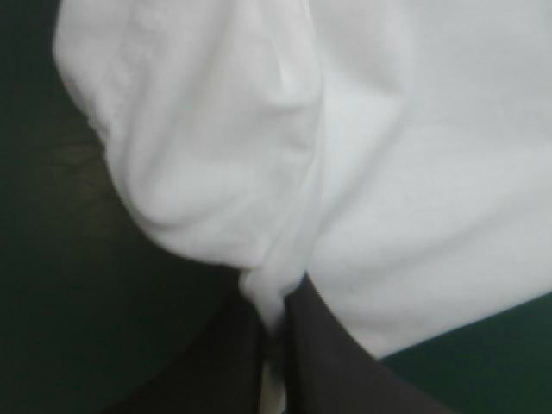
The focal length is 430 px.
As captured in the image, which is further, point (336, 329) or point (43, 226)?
point (43, 226)

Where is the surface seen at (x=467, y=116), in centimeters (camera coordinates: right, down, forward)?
(5.9, -2.1, 13.0)

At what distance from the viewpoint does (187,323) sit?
0.15 metres

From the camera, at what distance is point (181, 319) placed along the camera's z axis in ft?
0.49

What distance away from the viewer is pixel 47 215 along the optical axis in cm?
13.6

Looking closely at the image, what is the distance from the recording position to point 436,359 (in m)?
0.16

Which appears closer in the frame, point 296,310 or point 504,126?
point 296,310

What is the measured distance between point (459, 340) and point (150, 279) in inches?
4.44

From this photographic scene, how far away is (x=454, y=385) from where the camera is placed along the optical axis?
16.3 cm

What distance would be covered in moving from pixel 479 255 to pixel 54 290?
13.8cm

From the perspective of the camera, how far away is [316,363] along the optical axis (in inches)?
2.84

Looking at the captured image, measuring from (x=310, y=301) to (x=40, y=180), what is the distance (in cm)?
9.3

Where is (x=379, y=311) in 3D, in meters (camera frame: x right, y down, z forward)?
(0.032, 0.039, 0.131)

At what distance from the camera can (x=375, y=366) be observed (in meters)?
0.07

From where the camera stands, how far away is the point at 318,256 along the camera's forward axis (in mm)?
123

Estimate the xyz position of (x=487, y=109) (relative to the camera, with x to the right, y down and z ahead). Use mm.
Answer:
(65, -23, 130)

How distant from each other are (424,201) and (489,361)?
0.08 metres

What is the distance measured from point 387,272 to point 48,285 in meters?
0.11

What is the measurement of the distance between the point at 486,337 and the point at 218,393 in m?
0.13

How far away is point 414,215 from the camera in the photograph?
0.13 metres

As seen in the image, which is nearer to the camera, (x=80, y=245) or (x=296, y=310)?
(x=296, y=310)
